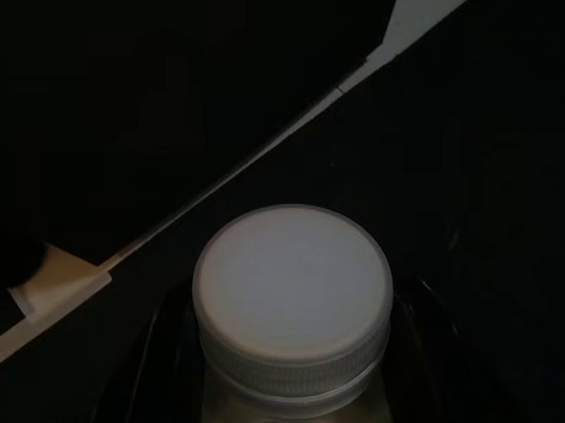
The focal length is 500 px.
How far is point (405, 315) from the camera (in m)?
0.083
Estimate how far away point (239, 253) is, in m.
0.089
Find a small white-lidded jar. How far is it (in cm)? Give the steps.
Location: (292, 282)
Edge pixels: (204, 347), (385, 346)
Size in the image = sqrt((385 - 204)^2 + (347 - 346)^2) = 181 px
Actual size ≈ 3.0 cm
Depth = focal length * actual size / size in the image = 500 * 3.0 / 181 = 8.3 cm
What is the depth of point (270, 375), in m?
0.076
